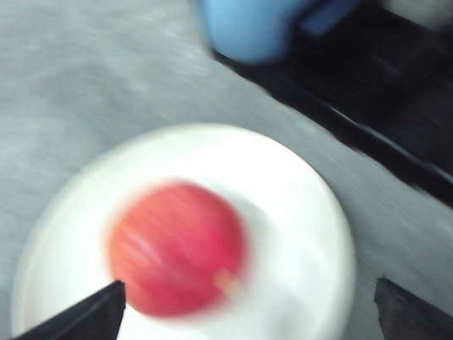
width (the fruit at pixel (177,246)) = 0.074 metres
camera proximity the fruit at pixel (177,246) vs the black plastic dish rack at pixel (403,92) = the fruit
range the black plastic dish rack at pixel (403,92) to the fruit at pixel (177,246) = 0.182 metres
